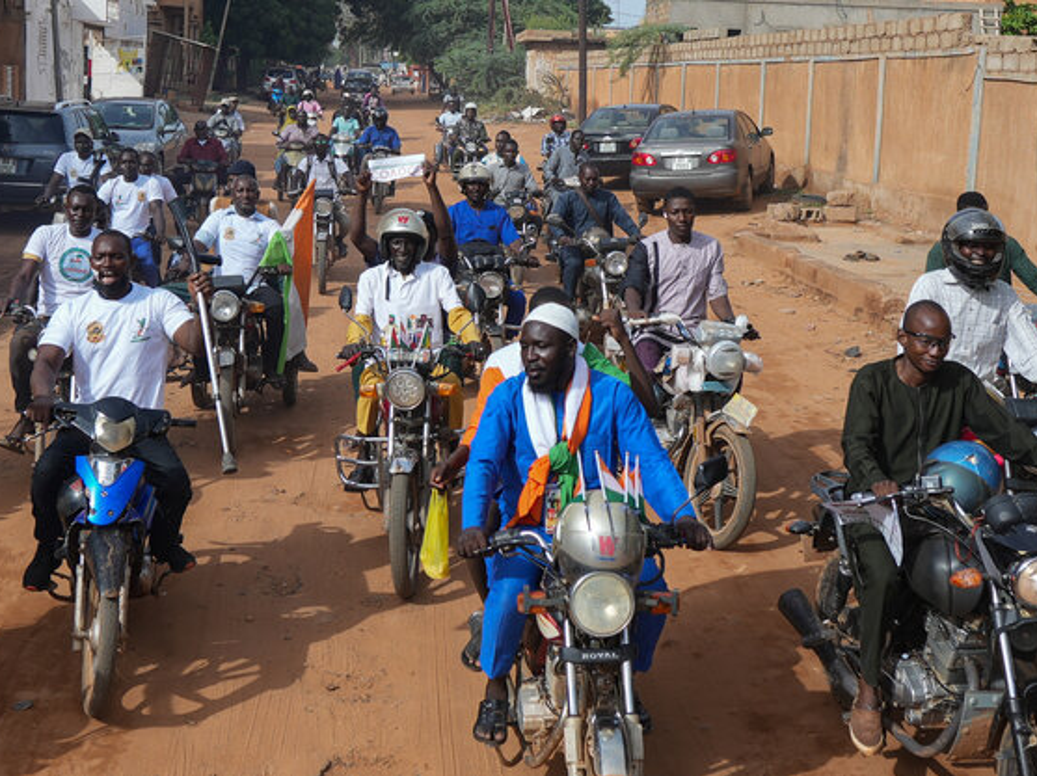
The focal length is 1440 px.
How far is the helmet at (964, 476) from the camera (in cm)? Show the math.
Opposite edges: (938, 446), (993, 496)
Physical size ≈ 25.2 cm
Size in pixels = sqrt((993 - 938)^2 + (496 - 446)^2) = 74 px
Depth = focal length * physical size / size in pixels = 1440 * 25.2 / 74 = 490.4 cm
